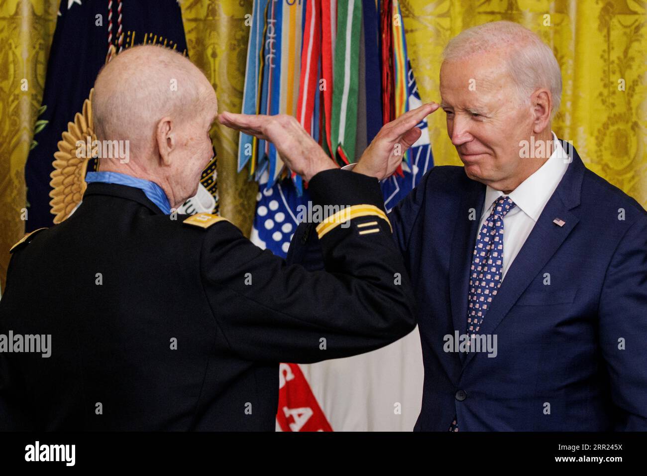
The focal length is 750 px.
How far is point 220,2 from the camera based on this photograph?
3398mm

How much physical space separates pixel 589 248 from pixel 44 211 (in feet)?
7.37

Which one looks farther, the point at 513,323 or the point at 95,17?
the point at 95,17

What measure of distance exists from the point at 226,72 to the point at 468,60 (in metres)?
1.76

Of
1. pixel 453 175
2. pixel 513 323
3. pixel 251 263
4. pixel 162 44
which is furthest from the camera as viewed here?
pixel 162 44

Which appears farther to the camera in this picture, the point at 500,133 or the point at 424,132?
the point at 424,132

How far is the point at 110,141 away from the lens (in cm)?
146

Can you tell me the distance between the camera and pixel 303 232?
6.13ft

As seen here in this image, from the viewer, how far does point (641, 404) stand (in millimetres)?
1606

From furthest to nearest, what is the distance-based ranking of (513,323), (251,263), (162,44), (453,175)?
1. (162,44)
2. (453,175)
3. (513,323)
4. (251,263)

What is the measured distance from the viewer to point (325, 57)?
3.17m

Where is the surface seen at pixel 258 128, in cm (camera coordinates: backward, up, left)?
(-162, 24, 14)

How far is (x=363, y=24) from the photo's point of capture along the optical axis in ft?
10.5

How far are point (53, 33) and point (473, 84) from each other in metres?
2.27

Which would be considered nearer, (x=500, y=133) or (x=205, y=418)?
(x=205, y=418)

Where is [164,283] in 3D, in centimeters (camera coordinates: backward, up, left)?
(-135, -8, 29)

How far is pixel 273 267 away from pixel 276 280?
0.03 m

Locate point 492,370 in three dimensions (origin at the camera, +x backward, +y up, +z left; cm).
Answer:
(-175, -31, -40)

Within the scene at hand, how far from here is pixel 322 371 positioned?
3.28m

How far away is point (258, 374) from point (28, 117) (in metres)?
2.41

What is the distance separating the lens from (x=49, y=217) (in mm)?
3109

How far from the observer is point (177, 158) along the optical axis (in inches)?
58.0

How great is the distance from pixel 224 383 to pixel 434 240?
80cm
